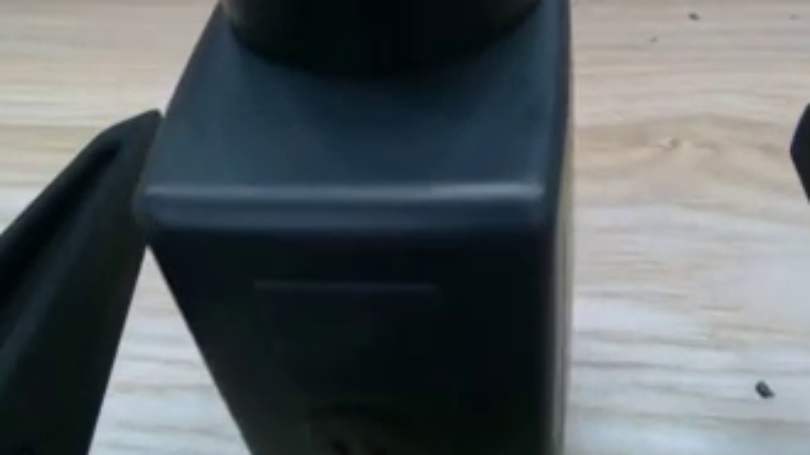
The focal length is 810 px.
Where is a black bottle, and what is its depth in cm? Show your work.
Location: (350, 205)
Opposite edges: (153, 147), (567, 147)
Size in the image = 567 - 153 = 414 px
Actual size ≈ 3.4 cm
Distance from the camera = focal length · actual size / size in the image = 810 · 3.4 / 414 = 6.7 cm
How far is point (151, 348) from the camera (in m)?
0.184
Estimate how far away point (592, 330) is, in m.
0.173
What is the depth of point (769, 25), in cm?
24.1
